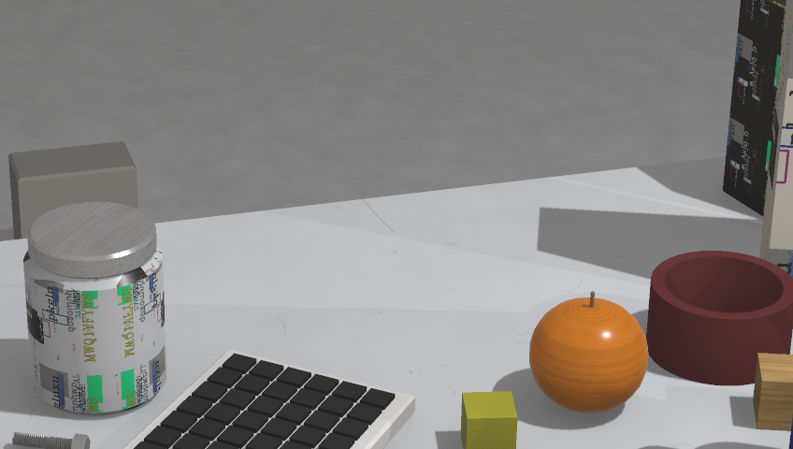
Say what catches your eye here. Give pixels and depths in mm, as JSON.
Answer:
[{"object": "bolt", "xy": [50, 441], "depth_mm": 1299}, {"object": "jar", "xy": [95, 308], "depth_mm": 1302}]

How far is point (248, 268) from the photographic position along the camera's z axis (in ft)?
4.975

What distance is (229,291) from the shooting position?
4.879 feet

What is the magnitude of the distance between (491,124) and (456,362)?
2280 millimetres

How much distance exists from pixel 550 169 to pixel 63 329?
2257 mm

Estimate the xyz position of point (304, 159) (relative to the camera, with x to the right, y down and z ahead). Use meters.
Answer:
(-0.148, -0.104, 3.536)

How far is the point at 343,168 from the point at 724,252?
208.4 cm

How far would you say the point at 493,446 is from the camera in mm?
1301

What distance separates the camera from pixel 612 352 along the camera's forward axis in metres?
1.318

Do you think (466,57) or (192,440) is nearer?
(192,440)

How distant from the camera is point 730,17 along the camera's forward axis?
162.66 inches

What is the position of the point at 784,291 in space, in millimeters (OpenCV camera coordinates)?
(247, 43, 1401)

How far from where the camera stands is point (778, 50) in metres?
1.545

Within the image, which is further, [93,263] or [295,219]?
[295,219]

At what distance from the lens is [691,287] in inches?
57.04

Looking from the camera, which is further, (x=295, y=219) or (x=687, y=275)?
(x=295, y=219)

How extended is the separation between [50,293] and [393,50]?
2.679 m

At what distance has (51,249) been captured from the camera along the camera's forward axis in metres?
1.299
